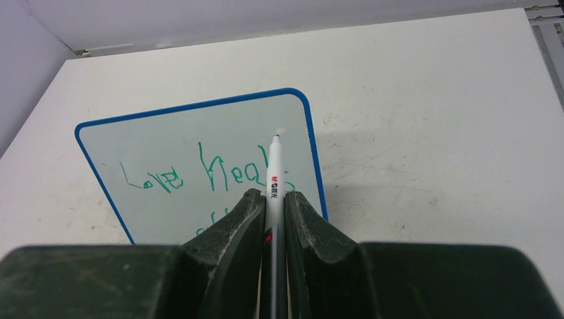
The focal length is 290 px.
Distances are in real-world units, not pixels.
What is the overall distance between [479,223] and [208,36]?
2.249ft

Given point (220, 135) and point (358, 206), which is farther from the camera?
point (358, 206)

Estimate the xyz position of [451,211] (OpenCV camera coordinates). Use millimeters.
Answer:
(225, 68, 376)

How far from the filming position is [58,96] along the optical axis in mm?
749

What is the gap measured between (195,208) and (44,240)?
14.45 inches

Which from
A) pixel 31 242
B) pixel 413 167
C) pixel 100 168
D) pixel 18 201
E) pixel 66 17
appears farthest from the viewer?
pixel 66 17

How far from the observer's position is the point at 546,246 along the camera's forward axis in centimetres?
33.0

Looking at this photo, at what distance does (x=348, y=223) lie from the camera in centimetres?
40.2

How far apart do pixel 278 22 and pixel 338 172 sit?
0.41 m

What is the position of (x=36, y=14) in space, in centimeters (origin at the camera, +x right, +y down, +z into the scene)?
(-64.5, -38.4, 75.8)

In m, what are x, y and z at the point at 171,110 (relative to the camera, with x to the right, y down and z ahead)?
(-0.121, -0.054, 0.321)

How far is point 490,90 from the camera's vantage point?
0.45m

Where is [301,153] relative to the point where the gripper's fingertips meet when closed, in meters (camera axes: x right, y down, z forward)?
(0.026, -0.024, 0.164)

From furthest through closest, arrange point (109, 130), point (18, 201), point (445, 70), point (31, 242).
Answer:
point (18, 201), point (31, 242), point (445, 70), point (109, 130)

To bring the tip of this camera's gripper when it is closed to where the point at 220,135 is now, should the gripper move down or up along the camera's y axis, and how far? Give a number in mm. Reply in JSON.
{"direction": "up", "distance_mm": 44}

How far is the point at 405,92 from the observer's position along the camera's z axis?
48.6cm

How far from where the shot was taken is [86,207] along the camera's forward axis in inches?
21.23

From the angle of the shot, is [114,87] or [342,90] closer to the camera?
[342,90]

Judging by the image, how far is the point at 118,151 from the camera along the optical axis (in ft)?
1.18

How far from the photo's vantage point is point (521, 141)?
0.40m

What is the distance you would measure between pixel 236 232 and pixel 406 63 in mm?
528

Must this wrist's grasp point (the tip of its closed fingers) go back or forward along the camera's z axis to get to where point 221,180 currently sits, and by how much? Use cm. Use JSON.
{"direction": "forward", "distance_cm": 20.0}

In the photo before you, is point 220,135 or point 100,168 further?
point 100,168

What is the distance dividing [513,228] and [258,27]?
0.62 meters

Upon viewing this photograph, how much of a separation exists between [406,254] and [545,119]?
523mm

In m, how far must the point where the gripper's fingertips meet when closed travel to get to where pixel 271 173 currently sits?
0.01

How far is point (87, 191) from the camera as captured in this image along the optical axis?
1.834 ft
